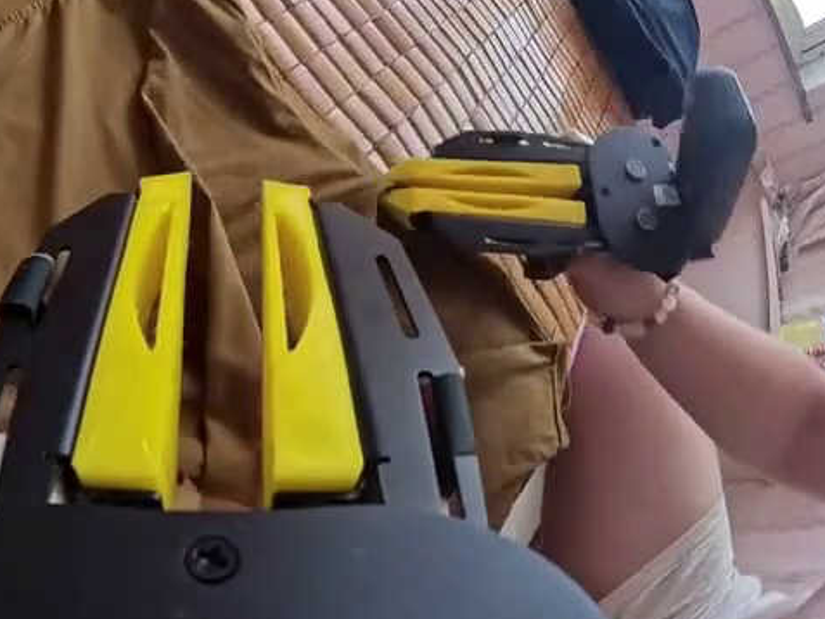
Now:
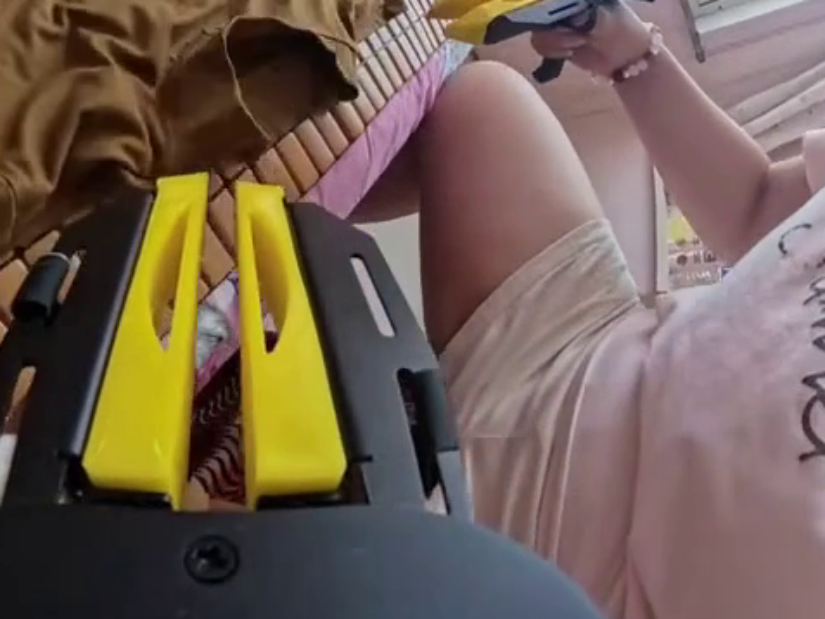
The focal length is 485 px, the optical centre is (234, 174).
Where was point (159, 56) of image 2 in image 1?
hidden
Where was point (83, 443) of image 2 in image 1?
on the gripper
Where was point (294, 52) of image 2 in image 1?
hidden
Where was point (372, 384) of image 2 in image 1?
on the gripper
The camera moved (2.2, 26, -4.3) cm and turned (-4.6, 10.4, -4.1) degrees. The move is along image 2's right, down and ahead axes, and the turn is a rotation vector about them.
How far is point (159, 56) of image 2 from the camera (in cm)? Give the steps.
Same point in image 1: hidden, so can't triangulate
Depth ~ 25.8 cm
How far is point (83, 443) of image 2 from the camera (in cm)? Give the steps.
Same point in image 1: it moves with the camera, so can't triangulate
Depth ~ 6.2 cm
